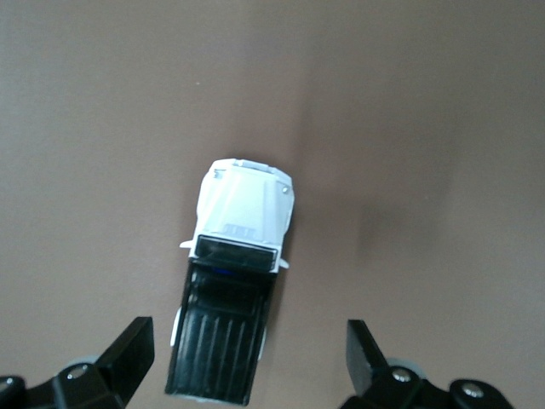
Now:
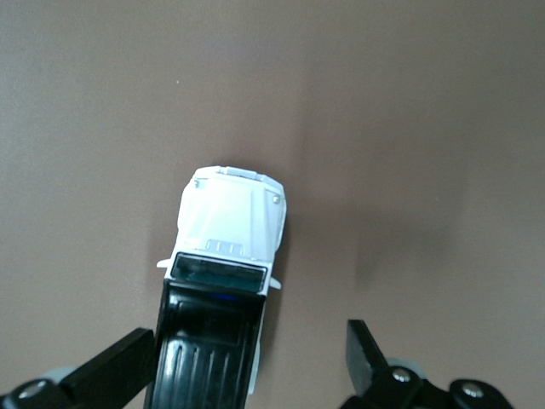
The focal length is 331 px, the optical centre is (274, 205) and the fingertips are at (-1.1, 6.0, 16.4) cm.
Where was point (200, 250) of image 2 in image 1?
[218, 234]
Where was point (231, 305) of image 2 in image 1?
[247, 280]
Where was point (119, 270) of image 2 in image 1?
[140, 252]
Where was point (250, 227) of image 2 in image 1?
[263, 214]
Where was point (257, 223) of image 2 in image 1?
[269, 211]
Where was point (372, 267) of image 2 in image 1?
[369, 253]
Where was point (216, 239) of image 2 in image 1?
[233, 224]
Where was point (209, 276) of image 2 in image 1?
[227, 256]
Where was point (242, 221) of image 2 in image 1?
[255, 208]
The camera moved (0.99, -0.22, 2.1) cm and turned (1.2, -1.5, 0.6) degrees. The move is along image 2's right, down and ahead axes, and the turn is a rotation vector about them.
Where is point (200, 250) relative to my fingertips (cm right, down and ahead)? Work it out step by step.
In image 1: (218, 234)
Lens distortion: small
Corrected for the turn = (218, 234) rotated by (-1.2, 1.5, -0.6) degrees = (227, 241)
Disparity in x = 227 - 200 = 27 px
Pixels from centre = 227 - 274 = -47 px
Depth = (focal length · move right - pixels from centre · move ahead) / disparity = (331 · 0.99 - (-47) · 2.1) / 27 = (327.69 - (-98.7)) / 27 = 426.39 / 27 = 15.8 cm
Right of the camera = (x - centre x) · depth / focal length = (200 - 274) · 15.8 / 331 = -3.5 cm
Down from the camera = (y - centre y) · depth / focal length = (250 - 205) · 15.8 / 331 = 2.1 cm
From the fingertips = (right, down, depth) - fingertips = (-3.5, 2.1, 15.8) - (-1.1, 6.0, 16.4) = (-2.4, -3.9, -0.6) cm
Would closing now pinch that exact spot? no
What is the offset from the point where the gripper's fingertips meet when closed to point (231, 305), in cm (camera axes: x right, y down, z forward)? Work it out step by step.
In image 1: (247, 280)
Lens distortion: small
Corrected for the turn = (247, 280) rotated by (-1.2, 1.5, -0.6) degrees = (256, 287)
Disparity in x = 256 - 231 = 25 px
Pixels from centre = 256 - 274 = -18 px
Depth = (focal length · move right - pixels from centre · move ahead) / disparity = (331 · 0.99 - (-18) · 2.1) / 25 = (327.69 - (-37.8)) / 25 = 365.49 / 25 = 14.6 cm
Right of the camera = (x - centre x) · depth / focal length = (231 - 274) · 14.6 / 331 = -1.9 cm
Down from the camera = (y - centre y) · depth / focal length = (305 - 205) · 14.6 / 331 = 4.4 cm
From the fingertips = (right, down, depth) - fingertips = (-1.9, 4.4, 14.6) - (-1.1, 6.0, 16.4) = (-0.8, -1.6, -1.8) cm
Would closing now pinch that exact spot? maybe
